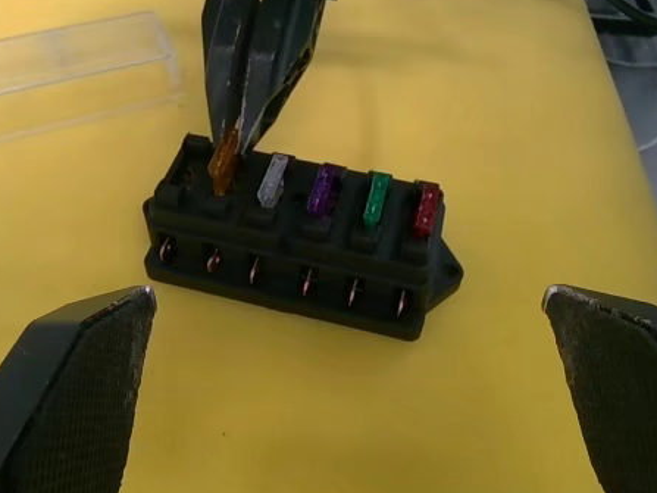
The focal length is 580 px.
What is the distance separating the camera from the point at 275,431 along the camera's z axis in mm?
161

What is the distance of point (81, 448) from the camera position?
0.07 metres

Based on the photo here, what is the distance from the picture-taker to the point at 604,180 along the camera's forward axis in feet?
0.75

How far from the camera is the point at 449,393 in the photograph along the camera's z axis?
0.560 feet

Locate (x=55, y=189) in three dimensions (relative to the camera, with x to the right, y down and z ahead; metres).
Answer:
(-0.101, -0.021, 0.207)

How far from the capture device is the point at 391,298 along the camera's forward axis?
173mm

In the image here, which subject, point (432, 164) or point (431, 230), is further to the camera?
point (432, 164)

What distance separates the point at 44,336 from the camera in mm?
71

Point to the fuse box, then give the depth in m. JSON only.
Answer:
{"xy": [304, 258], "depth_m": 0.168}

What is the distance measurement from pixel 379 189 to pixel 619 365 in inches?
3.85

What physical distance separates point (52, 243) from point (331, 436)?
11.5 cm

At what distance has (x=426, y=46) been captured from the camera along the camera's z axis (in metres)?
0.27

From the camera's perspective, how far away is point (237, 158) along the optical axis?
6.66 inches

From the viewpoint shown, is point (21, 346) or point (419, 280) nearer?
point (21, 346)

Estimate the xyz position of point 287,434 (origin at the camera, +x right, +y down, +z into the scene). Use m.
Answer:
(-0.012, 0.052, 0.161)

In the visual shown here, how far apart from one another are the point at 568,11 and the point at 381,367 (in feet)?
0.73

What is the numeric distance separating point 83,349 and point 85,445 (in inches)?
0.49

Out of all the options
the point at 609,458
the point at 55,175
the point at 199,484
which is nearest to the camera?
the point at 609,458

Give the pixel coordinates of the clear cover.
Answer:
(60, 71)
